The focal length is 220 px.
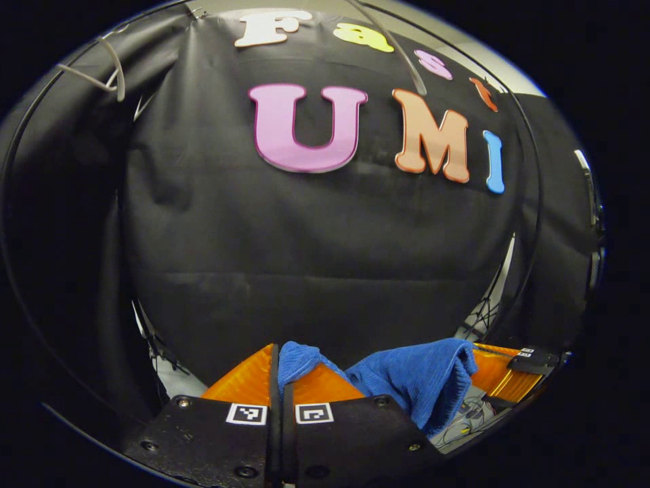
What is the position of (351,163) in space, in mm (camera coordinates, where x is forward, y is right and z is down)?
(496, 73, -221)

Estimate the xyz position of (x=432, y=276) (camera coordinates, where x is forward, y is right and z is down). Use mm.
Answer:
(596, 332, 106)

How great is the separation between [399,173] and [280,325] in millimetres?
556

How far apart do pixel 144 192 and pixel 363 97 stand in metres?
0.629

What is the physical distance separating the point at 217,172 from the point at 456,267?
73.3 cm

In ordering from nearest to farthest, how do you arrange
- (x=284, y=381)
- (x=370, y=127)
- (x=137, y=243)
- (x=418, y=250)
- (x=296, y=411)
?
(x=296, y=411) → (x=284, y=381) → (x=137, y=243) → (x=370, y=127) → (x=418, y=250)

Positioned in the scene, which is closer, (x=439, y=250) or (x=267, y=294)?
(x=267, y=294)

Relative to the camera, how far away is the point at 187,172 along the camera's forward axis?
406mm

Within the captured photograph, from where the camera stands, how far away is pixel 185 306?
456mm

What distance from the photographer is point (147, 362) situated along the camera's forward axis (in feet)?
1.236

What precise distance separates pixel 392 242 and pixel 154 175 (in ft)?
2.098

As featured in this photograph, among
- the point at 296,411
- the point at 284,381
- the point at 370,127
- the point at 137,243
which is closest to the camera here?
the point at 296,411

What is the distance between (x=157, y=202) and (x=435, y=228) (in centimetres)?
75.8

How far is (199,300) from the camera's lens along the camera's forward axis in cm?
46.4

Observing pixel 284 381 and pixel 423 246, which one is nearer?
pixel 284 381

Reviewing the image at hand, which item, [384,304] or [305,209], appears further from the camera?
[384,304]

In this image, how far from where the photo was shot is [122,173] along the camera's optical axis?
32.9cm

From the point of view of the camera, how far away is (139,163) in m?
0.344

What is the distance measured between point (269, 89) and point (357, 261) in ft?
1.812

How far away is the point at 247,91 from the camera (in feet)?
1.277

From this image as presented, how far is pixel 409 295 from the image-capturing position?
594 mm

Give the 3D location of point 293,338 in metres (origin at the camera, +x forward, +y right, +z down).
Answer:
(0.546, -0.077, 0.300)

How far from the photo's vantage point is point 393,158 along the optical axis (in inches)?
20.02
